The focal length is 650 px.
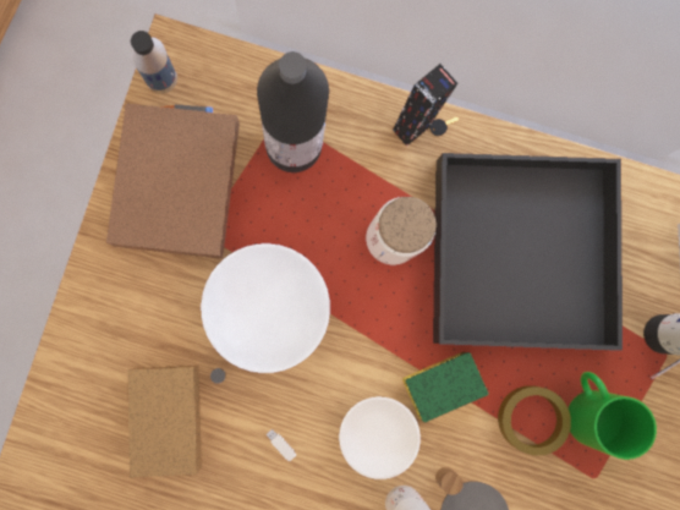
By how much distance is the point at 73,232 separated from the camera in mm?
1638

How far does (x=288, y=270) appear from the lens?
98.0cm

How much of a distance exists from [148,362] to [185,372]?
0.270 ft

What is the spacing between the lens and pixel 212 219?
0.954m

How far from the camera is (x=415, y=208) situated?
0.874 metres

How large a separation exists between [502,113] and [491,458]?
1039 millimetres

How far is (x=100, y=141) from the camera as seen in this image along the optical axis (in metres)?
1.669

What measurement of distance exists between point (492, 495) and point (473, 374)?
18.6 centimetres

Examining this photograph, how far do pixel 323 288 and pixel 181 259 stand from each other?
0.228m

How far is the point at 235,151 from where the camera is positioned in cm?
100.1

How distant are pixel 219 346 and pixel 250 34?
42.14 inches

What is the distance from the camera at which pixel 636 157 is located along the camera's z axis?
1.759 meters

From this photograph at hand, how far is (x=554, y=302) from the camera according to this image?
1.013 meters

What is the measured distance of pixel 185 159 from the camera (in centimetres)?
96.1

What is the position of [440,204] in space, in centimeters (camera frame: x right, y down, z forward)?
(14.8, -7.4, 97.9)

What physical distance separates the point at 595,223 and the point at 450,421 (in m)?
0.376

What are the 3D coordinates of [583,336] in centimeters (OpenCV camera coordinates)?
(36.7, 12.4, 101.0)

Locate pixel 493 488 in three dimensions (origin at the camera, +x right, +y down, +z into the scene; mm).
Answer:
(227, 348, 976)
